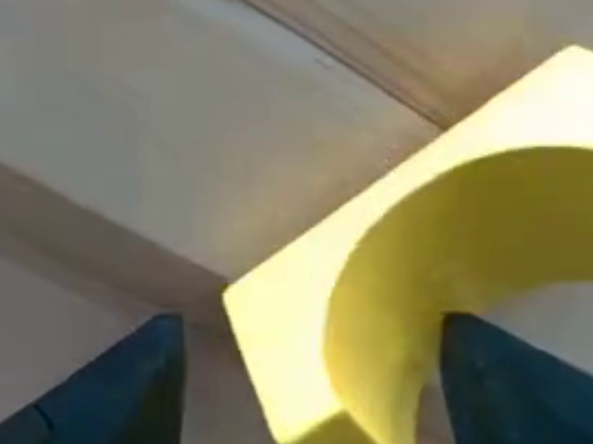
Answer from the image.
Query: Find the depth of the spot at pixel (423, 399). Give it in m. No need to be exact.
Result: 0.13 m
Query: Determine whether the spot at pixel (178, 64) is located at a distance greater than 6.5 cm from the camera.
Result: yep
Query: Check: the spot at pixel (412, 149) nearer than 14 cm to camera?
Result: yep
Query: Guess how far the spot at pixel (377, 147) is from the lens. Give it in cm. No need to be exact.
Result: 11 cm
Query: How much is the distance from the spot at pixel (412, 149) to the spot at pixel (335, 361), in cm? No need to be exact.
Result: 4 cm
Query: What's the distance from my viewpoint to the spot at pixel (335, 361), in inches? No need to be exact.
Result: 4 in
